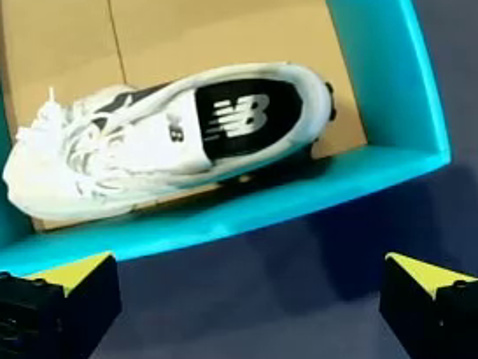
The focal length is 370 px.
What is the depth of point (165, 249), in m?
0.20
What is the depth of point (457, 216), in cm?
35.5
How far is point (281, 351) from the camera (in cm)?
34.5
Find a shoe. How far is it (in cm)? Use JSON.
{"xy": [105, 154], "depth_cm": 24.5}
